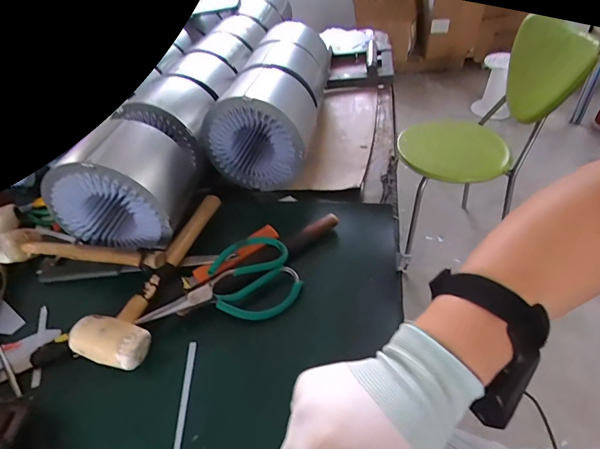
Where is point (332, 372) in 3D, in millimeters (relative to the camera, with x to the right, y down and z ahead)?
(21, 95, 229)

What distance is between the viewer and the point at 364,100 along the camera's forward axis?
0.76 metres

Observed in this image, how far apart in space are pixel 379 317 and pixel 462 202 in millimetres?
1365

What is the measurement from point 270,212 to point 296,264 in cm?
18.1

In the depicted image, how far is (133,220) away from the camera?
443 millimetres

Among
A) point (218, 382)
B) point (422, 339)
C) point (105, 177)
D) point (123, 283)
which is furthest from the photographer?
point (123, 283)

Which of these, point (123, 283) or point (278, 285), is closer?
point (278, 285)

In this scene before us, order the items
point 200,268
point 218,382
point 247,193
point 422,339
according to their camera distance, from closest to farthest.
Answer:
point 422,339
point 218,382
point 200,268
point 247,193

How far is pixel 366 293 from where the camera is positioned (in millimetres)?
422

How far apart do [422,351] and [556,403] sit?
1159 millimetres

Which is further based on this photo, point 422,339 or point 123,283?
point 123,283

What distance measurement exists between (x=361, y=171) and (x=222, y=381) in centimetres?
37.8

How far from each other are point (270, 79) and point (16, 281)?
1.493 feet

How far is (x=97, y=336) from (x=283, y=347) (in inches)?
7.48

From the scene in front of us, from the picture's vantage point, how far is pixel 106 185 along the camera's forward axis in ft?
1.35

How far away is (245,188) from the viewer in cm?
58.4

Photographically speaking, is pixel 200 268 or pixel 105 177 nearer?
pixel 105 177

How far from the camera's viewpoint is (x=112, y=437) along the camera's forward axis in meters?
0.35

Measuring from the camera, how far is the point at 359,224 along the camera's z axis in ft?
1.63

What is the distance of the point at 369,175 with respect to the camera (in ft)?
1.94

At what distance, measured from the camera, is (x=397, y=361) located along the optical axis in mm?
225

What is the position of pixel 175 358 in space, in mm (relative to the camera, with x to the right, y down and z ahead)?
(-135, 145, 389)

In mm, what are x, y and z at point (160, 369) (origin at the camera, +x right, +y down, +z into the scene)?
(-151, 157, 387)
